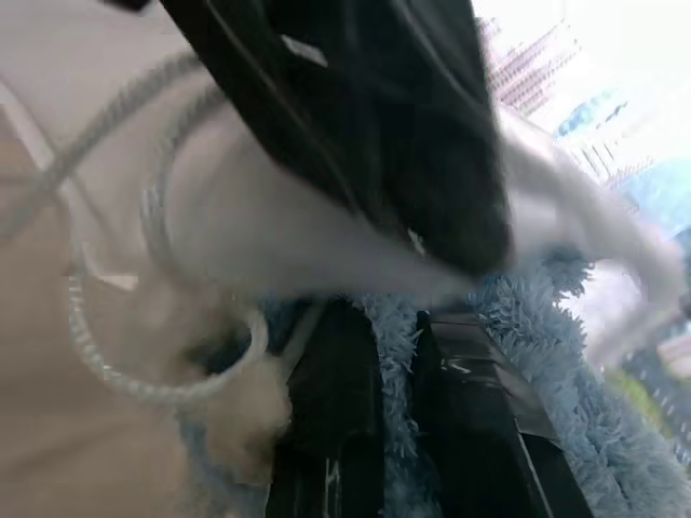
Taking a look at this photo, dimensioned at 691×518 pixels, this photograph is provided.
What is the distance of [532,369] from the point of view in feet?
0.288

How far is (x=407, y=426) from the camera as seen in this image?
6.9cm

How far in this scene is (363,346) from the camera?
68mm

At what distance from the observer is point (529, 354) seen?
8.8 cm

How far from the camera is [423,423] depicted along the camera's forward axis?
6.8 cm
